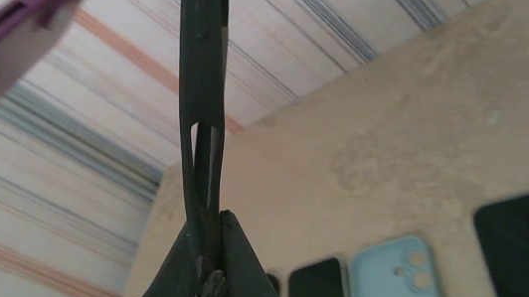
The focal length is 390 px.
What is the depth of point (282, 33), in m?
0.52
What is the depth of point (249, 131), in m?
0.67
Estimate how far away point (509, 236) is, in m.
0.28
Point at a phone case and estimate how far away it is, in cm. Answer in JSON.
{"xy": [395, 295], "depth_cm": 32.0}
